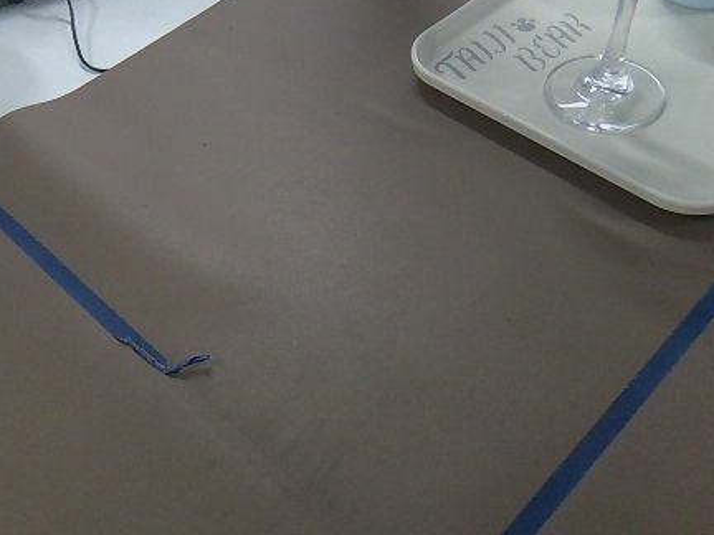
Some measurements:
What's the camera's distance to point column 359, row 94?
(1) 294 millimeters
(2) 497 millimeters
(2) 497 millimeters
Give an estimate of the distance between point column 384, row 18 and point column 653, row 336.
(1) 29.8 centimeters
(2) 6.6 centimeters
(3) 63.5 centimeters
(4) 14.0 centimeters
(1) 29.8 centimeters
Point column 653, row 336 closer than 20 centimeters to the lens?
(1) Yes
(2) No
(2) No
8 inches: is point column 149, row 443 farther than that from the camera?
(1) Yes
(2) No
(1) Yes
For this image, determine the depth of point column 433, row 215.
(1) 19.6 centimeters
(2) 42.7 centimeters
(2) 42.7 centimeters
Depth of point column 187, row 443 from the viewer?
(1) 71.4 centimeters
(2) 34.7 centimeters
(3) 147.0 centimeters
(2) 34.7 centimeters
